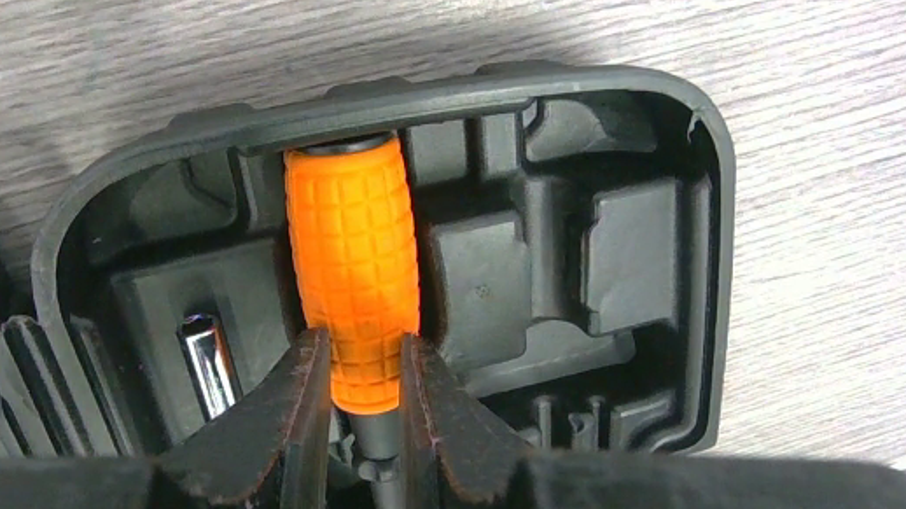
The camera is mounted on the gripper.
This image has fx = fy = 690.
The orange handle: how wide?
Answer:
approx. 2.5 centimetres
